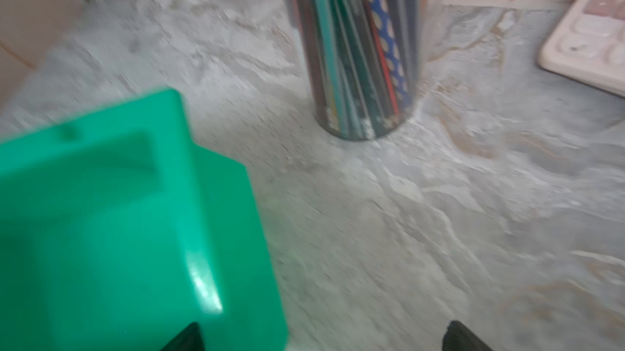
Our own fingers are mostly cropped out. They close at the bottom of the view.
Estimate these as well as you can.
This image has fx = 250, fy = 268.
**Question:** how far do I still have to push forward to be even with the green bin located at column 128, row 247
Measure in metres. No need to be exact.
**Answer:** approx. 0.06 m

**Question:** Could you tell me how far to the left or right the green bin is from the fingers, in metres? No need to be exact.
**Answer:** left: 0.12 m

